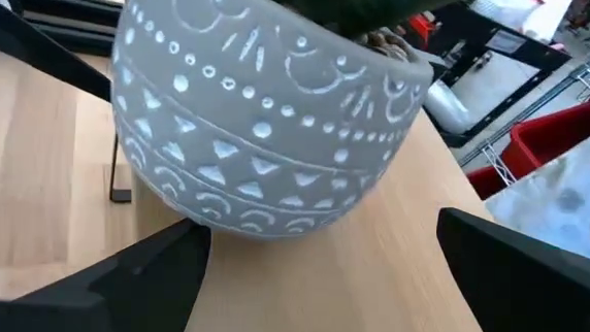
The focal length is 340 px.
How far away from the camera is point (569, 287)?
0.202ft

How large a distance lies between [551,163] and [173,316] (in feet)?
3.88

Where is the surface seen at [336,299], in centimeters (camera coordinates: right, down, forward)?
(3.7, 11.8, 29.2)

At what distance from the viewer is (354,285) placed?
1.015ft

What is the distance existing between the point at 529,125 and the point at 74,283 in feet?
4.38

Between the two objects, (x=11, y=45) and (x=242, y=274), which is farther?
(x=242, y=274)

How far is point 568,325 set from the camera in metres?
0.06

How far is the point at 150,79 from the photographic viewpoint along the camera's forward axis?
82 mm

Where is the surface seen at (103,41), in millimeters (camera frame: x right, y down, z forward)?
(-193, -125, 336)

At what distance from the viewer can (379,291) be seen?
31.7 centimetres

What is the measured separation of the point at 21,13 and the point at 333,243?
0.38 m

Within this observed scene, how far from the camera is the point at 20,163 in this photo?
0.25 meters

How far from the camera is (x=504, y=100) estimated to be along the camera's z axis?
186.9 cm

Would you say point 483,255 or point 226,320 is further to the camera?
point 226,320

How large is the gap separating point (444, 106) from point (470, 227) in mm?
2048

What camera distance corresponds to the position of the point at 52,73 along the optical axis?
0.390 feet

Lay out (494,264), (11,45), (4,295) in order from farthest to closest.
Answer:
1. (4,295)
2. (11,45)
3. (494,264)
